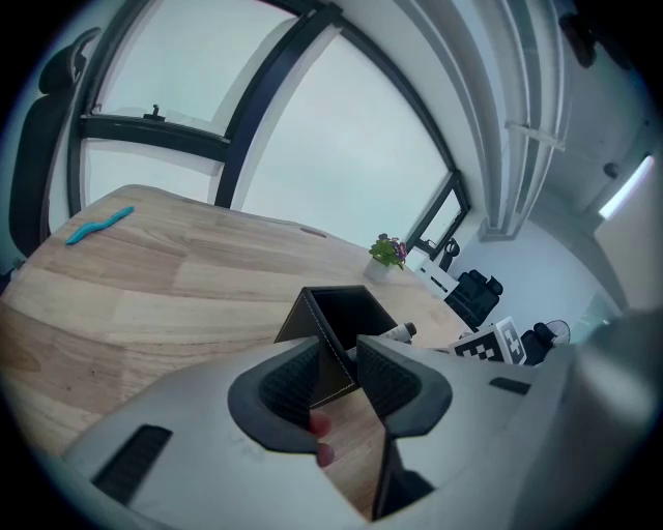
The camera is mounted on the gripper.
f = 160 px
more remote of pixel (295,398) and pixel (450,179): Pixel (450,179)
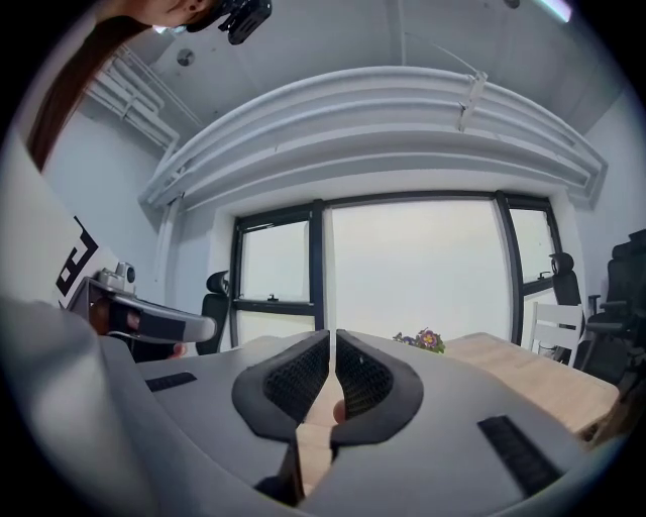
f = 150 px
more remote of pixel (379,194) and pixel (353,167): Pixel (379,194)
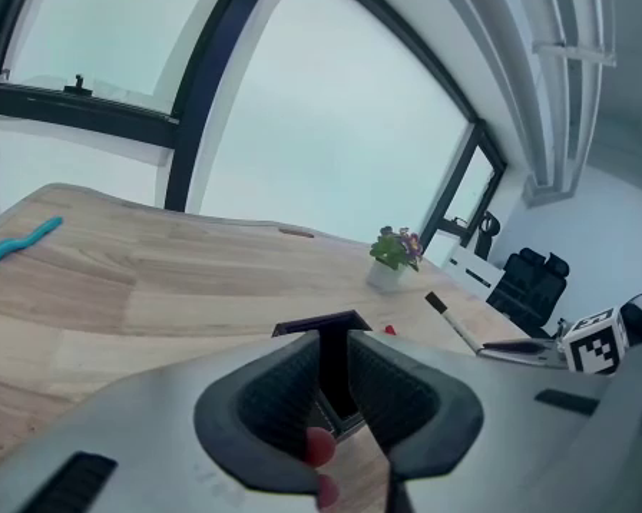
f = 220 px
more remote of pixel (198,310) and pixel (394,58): Pixel (394,58)
